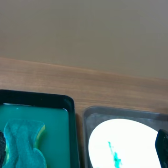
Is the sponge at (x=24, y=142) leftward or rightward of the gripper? left
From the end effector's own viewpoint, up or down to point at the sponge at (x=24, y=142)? down
